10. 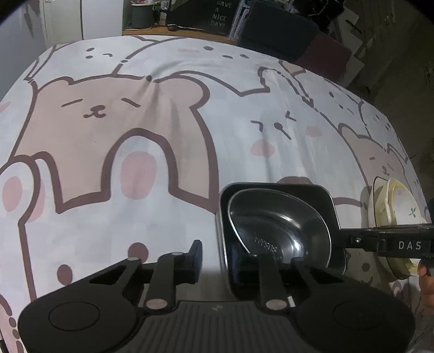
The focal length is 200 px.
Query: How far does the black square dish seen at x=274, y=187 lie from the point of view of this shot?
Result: The black square dish seen at x=274, y=187 sits about 8.0 inches away.
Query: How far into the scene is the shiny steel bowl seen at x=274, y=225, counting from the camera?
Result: Somewhere near 8.0 inches.
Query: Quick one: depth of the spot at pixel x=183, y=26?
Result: Maybe 54.1 inches.
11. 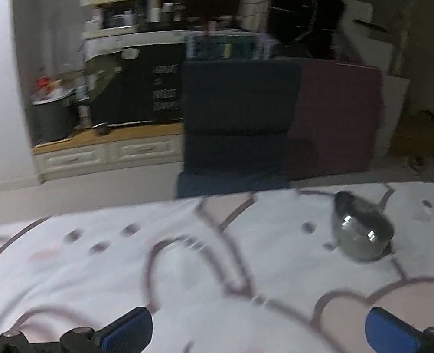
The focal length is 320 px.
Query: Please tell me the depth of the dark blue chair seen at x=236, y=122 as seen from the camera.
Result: That's 44.0 inches.
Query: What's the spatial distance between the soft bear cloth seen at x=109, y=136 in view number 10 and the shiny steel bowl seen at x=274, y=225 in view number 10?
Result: ~8.7 inches
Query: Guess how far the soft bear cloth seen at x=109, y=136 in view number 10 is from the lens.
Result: The soft bear cloth seen at x=109, y=136 in view number 10 sits about 8.7 inches away.
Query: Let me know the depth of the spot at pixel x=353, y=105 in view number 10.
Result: Estimated at 18.4 inches.
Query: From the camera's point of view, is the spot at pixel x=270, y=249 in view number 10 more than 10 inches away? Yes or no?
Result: No.
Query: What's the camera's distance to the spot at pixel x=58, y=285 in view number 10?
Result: Its depth is about 5.6 inches.
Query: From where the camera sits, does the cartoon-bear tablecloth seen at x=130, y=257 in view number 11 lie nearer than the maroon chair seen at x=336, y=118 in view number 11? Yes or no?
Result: Yes.
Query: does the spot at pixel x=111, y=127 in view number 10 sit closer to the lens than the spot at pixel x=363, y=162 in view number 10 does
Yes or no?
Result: Yes.
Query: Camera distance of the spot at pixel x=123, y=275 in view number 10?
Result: That's 3.1 inches.
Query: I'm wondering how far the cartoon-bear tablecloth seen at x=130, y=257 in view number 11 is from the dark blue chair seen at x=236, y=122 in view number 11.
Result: I'd say 31.2 inches.
